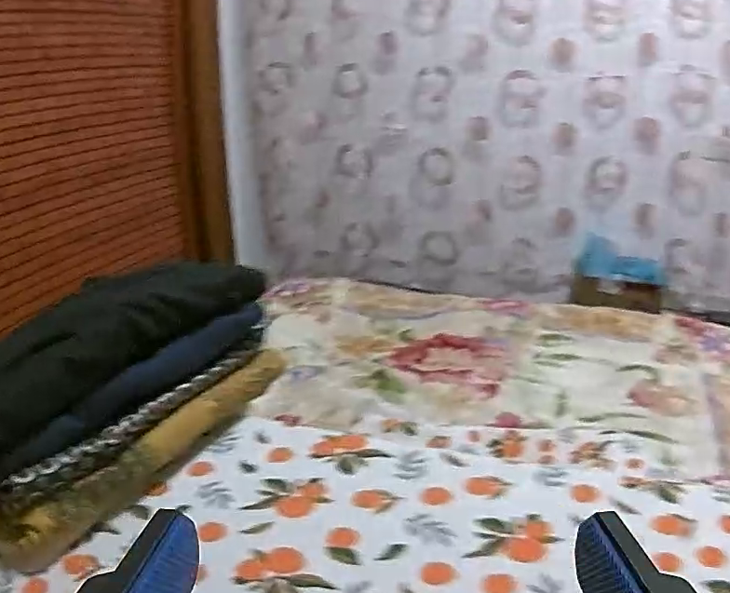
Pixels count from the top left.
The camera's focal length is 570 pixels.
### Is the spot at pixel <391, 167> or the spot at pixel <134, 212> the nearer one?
The spot at pixel <134, 212>.

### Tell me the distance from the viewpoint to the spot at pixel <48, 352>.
About 42 cm.

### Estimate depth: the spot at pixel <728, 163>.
About 175 cm.

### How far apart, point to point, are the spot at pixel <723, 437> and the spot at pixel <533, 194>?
About 132 cm.

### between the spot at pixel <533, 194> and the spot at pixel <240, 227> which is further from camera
The spot at pixel <240, 227>.

